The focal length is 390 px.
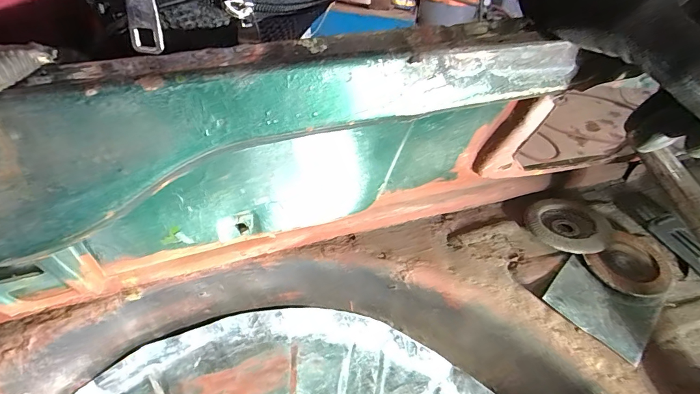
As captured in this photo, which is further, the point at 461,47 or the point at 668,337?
the point at 668,337

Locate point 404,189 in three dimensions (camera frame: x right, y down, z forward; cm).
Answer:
(5.5, -0.8, 39.8)

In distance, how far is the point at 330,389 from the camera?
41.6cm

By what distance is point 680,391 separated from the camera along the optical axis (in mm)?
323

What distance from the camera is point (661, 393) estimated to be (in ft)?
1.061

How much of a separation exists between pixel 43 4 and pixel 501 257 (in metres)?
0.407

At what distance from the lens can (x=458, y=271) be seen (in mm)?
398

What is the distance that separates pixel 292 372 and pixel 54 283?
0.780 ft

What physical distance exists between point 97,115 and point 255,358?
345 mm

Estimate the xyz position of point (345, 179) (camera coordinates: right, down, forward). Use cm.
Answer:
(-0.4, -1.4, 32.4)

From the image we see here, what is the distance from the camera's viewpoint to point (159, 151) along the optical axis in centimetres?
16.8

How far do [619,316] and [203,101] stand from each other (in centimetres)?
39.7

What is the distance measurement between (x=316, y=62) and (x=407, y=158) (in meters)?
0.196

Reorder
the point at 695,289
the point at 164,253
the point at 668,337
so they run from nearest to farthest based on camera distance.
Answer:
the point at 164,253, the point at 668,337, the point at 695,289

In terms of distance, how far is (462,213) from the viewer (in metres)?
0.459

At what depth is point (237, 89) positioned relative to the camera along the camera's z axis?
0.170 meters

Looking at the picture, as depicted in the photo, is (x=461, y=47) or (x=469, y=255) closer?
(x=461, y=47)

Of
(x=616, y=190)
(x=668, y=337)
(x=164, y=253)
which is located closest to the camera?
(x=164, y=253)

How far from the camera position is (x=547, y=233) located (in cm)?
42.1

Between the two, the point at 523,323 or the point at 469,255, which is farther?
the point at 469,255

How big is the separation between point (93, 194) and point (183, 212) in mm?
136

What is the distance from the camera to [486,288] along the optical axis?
387 mm

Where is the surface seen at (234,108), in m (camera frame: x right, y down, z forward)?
(-0.051, -0.039, 0.174)
